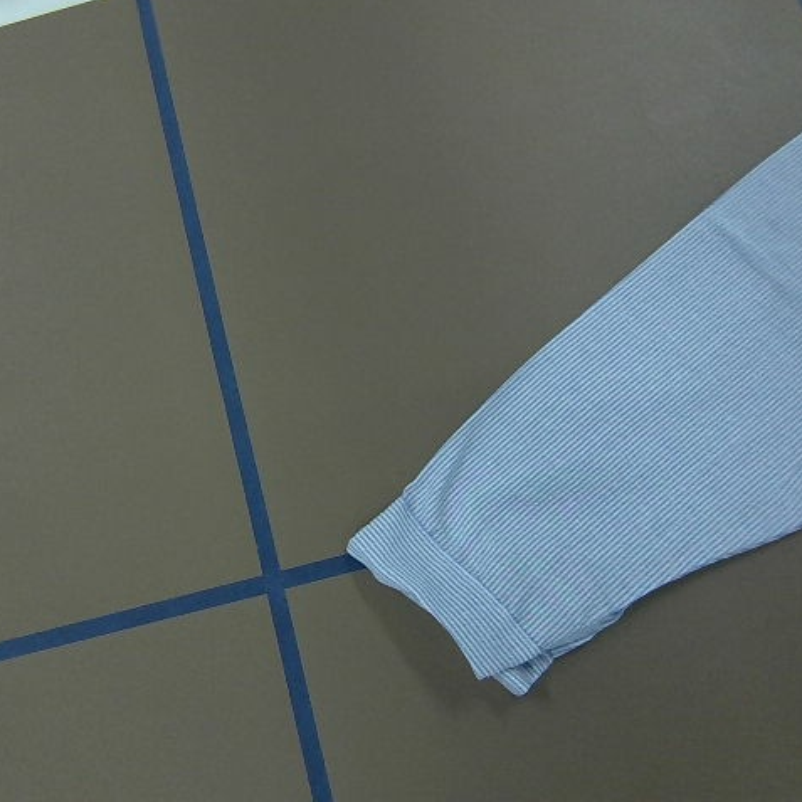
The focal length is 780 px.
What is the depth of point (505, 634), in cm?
39.0
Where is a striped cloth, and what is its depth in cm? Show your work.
Pixel: (671, 436)
Edge pixels: (586, 313), (777, 537)
Span in the image = sqrt((777 - 586)**2 + (537 - 313)**2) = 294 px
Real span ~ 15.2 cm
Distance = focal length * real span / span in the image = 780 * 15.2 / 294 = 40.3 cm
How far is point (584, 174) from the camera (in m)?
0.46
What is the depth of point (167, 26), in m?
0.51
